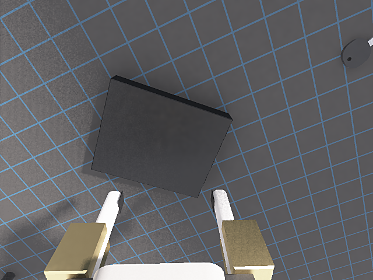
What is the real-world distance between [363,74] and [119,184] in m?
0.299

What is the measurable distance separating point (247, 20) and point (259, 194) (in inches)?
8.03

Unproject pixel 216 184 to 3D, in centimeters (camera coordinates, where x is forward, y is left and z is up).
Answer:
(28.9, -3.8, -5.6)

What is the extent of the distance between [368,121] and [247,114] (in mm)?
140

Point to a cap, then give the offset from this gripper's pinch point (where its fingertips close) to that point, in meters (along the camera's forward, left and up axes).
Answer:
[8,276], offset (0.139, 0.243, -0.151)

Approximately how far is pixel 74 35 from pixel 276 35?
0.194m

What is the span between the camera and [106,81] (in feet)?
0.767

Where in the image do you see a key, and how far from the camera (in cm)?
(356, 52), 22.8 cm

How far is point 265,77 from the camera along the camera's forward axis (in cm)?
23.7

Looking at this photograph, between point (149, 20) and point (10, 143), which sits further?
point (10, 143)

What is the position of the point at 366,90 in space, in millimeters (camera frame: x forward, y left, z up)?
(247, -194, 53)

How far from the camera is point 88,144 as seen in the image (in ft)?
0.856

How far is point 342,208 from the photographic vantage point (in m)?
0.311

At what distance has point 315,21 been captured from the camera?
0.716 feet

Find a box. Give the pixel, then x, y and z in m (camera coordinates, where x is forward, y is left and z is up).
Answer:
(158, 138), at (0.236, 0.029, 0.002)

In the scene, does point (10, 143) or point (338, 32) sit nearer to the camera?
point (338, 32)

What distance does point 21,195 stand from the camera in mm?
286

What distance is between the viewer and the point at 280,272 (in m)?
0.359

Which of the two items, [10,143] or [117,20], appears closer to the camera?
[117,20]

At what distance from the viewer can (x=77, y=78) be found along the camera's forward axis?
0.760 feet
